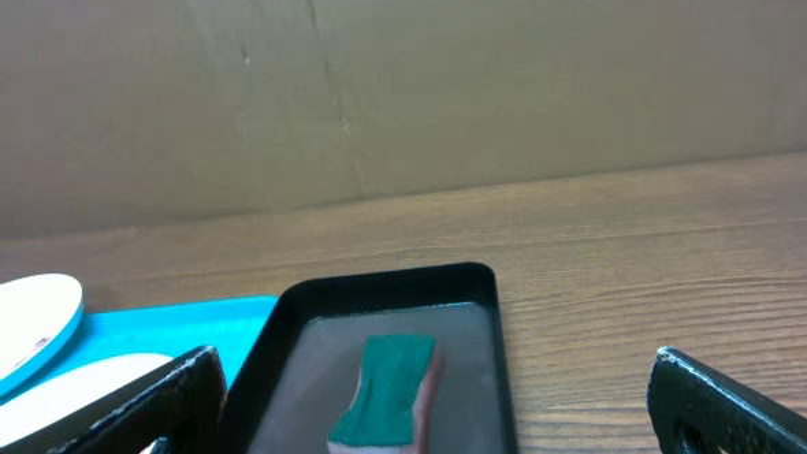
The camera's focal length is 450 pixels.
The black tray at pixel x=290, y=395 is how far from the camera? Use a full sentence.
The z-distance from the camera to the black tray is 13.2 inches.
What left-right shift would put the TCP in line with the black tray? Use a full sentence.
To line the gripper up with the black tray, it needs to move 4.3 inches to the left.
camera to the green sponge distance pls
Use a full sentence.
The camera is separated from the green sponge by 10.5 inches.
side-to-side offset of the green sponge from fingertips
Use a full sentence.
Measured left/right from the fingertips, the green sponge sits 1.4 inches to the left.
